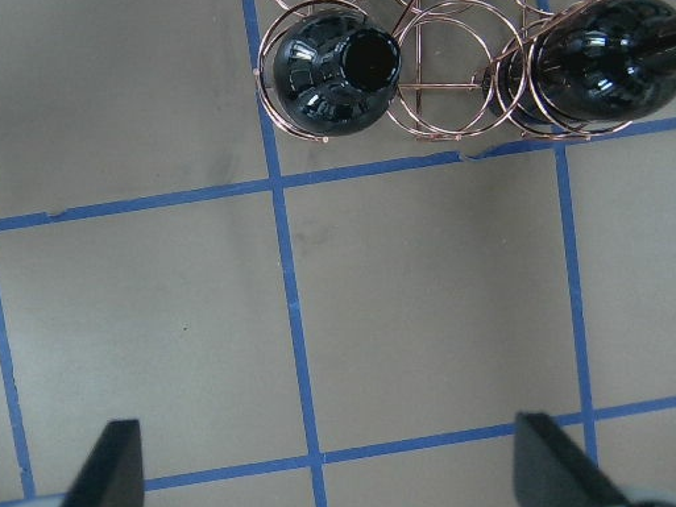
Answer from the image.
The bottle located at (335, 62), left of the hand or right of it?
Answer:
right
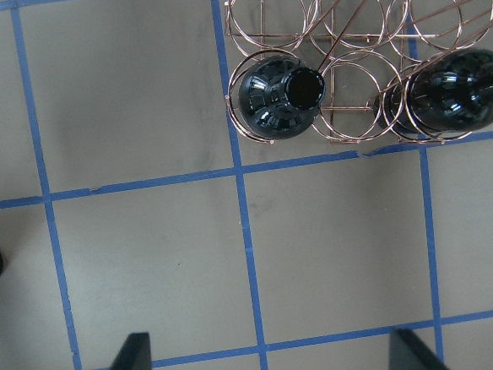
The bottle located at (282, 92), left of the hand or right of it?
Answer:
right
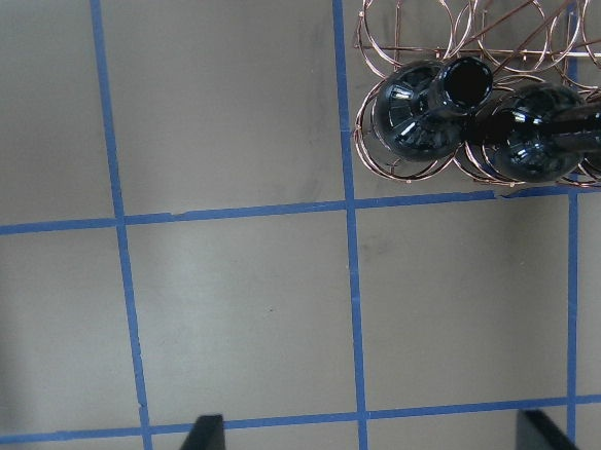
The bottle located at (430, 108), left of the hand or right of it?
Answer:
right
